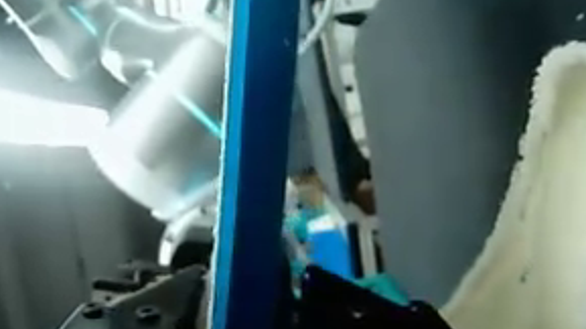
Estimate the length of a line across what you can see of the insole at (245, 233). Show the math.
True size ≈ 1.2 cm
Edge pixels: (214, 232), (281, 236)
Size in pixels = √((281 − 214)² + (236 − 232)²) = 67 px
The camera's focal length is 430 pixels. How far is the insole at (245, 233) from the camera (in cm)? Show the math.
Depth = focal length × true size / size in pixels = 430 × 1.2 / 67 = 7.7 cm
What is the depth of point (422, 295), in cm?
42.9
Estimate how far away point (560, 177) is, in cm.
12.0
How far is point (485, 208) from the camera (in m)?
0.263
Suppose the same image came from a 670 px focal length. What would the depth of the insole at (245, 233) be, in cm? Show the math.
Depth = focal length × true size / size in pixels = 670 × 1.2 / 67 = 12.0 cm
